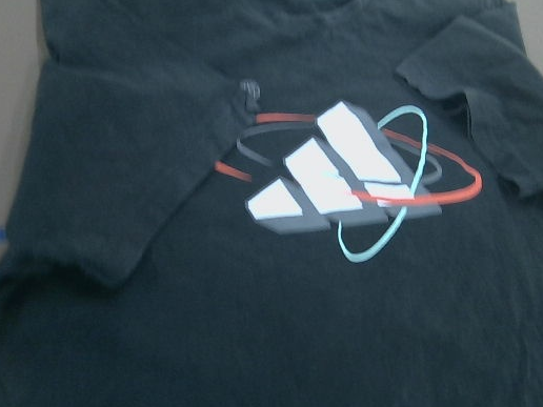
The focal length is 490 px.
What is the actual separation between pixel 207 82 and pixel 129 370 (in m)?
0.220

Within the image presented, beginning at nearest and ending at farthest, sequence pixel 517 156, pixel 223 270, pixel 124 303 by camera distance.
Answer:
pixel 124 303
pixel 223 270
pixel 517 156

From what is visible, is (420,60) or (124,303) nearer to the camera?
(124,303)

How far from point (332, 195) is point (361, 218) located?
3.0 centimetres

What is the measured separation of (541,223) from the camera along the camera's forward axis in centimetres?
43.4

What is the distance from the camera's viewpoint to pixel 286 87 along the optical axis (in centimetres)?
41.3

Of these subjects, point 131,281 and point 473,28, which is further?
point 473,28

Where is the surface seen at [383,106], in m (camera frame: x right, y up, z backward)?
(0.100, 0.086, -0.433)

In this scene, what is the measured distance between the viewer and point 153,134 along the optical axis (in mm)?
364

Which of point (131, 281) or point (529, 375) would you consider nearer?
point (131, 281)

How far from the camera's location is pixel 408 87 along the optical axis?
450 mm

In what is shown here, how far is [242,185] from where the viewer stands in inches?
14.50

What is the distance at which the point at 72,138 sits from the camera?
346mm

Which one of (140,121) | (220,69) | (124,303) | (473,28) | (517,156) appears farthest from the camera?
(473,28)

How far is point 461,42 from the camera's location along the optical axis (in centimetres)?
47.7

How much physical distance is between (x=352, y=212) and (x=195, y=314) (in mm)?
145

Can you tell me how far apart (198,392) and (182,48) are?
0.261 m

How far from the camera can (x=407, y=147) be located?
42.4cm

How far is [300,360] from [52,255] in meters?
0.174

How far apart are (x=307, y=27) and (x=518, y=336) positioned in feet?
1.045

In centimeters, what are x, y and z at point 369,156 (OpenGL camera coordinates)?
(8.3, 4.0, -40.9)

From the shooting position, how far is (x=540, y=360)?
0.382 m

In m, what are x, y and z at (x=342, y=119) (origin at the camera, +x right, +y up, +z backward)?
(0.060, 0.072, -0.415)
